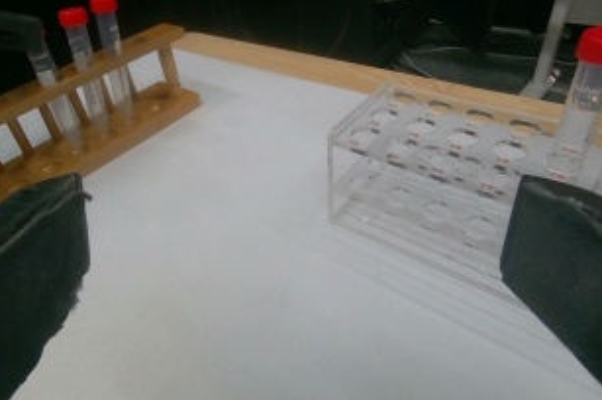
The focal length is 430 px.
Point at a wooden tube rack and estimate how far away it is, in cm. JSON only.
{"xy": [165, 102], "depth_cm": 44.5}
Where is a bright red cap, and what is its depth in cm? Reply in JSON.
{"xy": [73, 16], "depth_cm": 33.9}
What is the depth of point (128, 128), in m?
0.413
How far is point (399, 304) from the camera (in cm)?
23.9
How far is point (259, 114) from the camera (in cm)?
43.0
